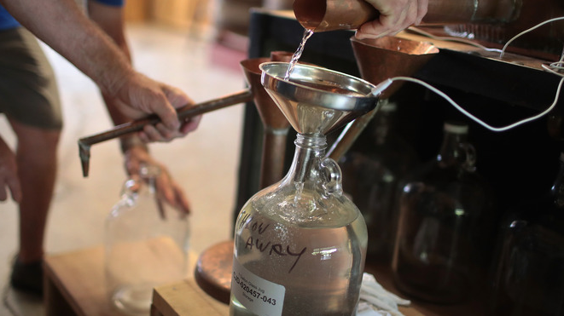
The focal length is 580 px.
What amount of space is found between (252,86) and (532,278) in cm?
51

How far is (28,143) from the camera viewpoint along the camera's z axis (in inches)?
53.0

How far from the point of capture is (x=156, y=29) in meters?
5.55

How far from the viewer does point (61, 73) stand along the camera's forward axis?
376 cm

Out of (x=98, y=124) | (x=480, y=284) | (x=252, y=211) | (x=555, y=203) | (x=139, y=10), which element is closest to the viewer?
(x=252, y=211)

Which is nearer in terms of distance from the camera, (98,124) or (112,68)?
(112,68)

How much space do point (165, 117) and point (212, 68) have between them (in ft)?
10.9

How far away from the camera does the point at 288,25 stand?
1.05m

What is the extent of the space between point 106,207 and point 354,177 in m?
1.15

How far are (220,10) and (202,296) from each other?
3.57 meters

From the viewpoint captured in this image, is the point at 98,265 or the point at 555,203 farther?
the point at 98,265

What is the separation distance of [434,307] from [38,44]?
1074 mm

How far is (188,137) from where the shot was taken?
2.79 meters

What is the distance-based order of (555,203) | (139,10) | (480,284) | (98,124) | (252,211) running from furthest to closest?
(139,10)
(98,124)
(480,284)
(555,203)
(252,211)

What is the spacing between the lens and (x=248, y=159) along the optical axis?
48.3 inches

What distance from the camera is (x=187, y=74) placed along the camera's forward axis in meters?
3.88

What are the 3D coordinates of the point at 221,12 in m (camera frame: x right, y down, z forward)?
(-0.43, -1.05, 4.16)

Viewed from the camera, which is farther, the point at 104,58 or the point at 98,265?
the point at 98,265

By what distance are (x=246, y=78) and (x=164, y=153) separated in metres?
1.75

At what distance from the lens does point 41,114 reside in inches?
52.3

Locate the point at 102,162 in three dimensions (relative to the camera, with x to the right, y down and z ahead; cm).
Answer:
(-74, 2, 240)

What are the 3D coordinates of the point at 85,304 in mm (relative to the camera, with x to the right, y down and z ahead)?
(-350, 262, 1031)

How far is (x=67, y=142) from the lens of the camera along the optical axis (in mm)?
2557
